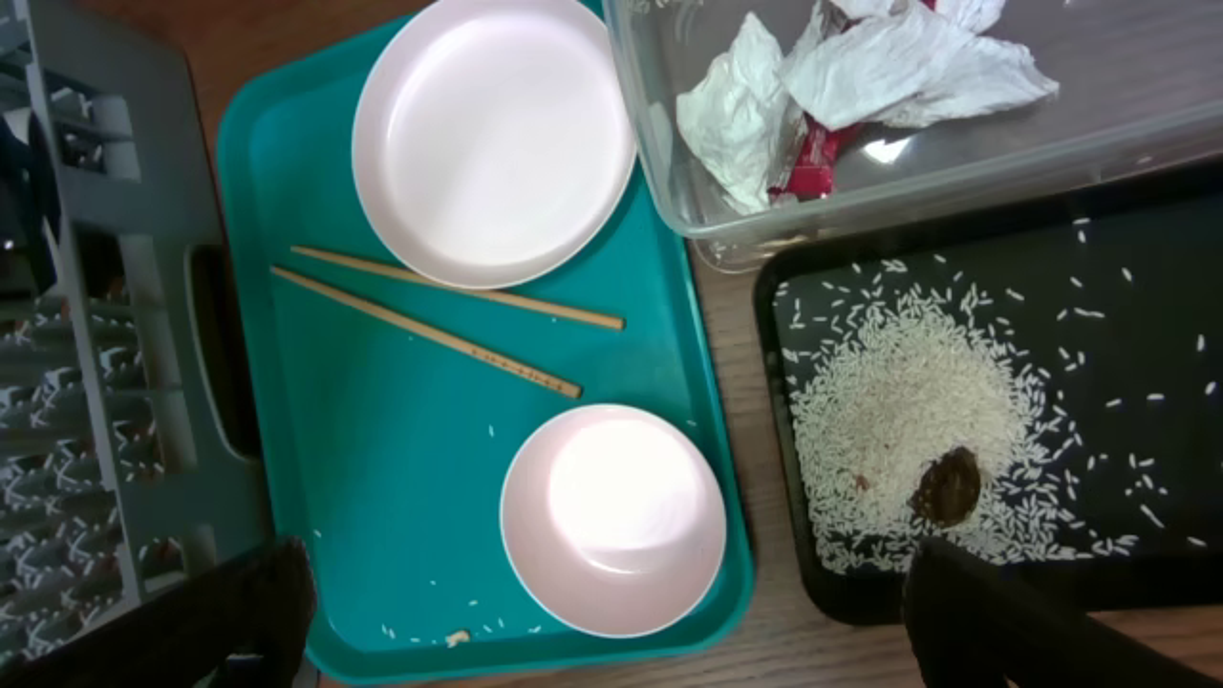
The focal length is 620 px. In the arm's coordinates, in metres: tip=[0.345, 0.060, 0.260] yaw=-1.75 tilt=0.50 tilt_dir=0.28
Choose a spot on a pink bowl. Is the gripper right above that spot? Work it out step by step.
Pink bowl: at (614, 515)
Going straight down, the gripper lands at: (716, 415)
Offset right in the image ≈ -0.058 m
Offset up in the image ≈ -0.059 m
Image right, in the arm's axes = (cos(yaw), sin(yaw)) = (cos(-1.75), sin(-1.75)) = (-0.178, -0.984)
Image up, in the arm's axes = (-sin(yaw), cos(yaw)) = (0.984, -0.178)
Move = offset right * image right + offset up * image up = -0.058 * (-0.178, -0.984) + (-0.059) * (0.984, -0.178) = (-0.048, 0.068) m
Goal = tip + move = (0.345, 0.060) + (-0.048, 0.068) = (0.297, 0.128) m
Length of the move = sqrt((-0.048)^2 + 0.068^2) = 0.083 m
Lined up (within 0.02 m)? 0.083 >= 0.02, so no
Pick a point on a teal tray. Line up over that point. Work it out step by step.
Teal tray: at (396, 421)
Going straight down, the gripper lands at: (716, 415)
Offset right in the image ≈ -0.206 m
Offset up in the image ≈ -0.012 m
Image right, in the arm's axes = (cos(yaw), sin(yaw)) = (cos(-1.75), sin(-1.75)) = (-0.178, -0.984)
Image up, in the arm's axes = (-sin(yaw), cos(yaw)) = (0.984, -0.178)
Move = offset right * image right + offset up * image up = -0.206 * (-0.178, -0.984) + (-0.012) * (0.984, -0.178) = (0.025, 0.205) m
Goal = tip + move = (0.345, 0.060) + (0.025, 0.205) = (0.370, 0.265) m
Length of the move = sqrt(0.025^2 + 0.205^2) = 0.207 m
Already lined up (within 0.02 m)? 0.207 >= 0.02, so no
